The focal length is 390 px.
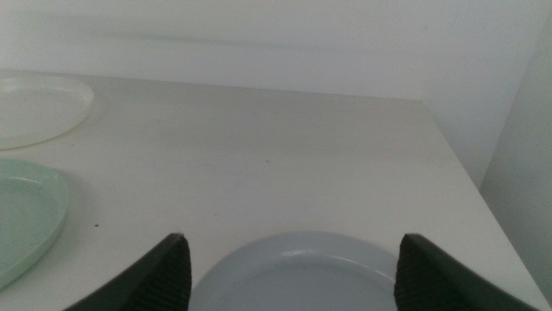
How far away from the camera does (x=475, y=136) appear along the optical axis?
2.167 ft

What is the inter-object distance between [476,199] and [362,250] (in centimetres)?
17.2

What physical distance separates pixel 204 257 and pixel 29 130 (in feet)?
1.045

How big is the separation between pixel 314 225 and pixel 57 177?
25.6 centimetres

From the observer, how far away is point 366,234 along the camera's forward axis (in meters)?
0.352

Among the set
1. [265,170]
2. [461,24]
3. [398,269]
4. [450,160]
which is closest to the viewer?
[398,269]

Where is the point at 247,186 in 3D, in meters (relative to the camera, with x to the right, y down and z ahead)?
(-0.024, 0.030, 0.409)

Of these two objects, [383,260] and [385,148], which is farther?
[385,148]

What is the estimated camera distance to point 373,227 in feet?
1.184

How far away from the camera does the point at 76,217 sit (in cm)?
35.3

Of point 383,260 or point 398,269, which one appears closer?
point 398,269

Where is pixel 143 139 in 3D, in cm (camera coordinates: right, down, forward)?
(-15.7, -2.2, 48.3)

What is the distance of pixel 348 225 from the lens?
1.183 feet

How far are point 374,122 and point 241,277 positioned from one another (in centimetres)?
35.0

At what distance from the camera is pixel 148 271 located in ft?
0.293

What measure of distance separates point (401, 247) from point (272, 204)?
10.75 inches

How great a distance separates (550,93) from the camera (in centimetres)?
53.0

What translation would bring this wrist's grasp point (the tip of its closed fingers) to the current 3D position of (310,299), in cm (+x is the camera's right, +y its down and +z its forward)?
(2.1, 7.0, 16.3)

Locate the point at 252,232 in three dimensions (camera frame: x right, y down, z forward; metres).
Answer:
(-0.016, 0.067, 0.347)

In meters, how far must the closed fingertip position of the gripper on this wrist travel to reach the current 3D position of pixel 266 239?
0.195

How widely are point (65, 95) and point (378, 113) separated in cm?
46.6

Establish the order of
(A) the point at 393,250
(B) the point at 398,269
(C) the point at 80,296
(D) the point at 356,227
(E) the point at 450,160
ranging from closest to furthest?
(B) the point at 398,269
(C) the point at 80,296
(A) the point at 393,250
(D) the point at 356,227
(E) the point at 450,160

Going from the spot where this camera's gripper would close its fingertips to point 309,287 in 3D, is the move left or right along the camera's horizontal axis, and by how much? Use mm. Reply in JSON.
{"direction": "right", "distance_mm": 22}

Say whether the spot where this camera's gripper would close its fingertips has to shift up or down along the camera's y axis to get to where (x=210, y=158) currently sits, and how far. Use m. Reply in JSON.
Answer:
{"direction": "up", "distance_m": 0.031}

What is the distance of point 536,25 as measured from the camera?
0.563m

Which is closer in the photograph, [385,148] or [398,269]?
[398,269]

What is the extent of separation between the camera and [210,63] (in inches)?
24.81
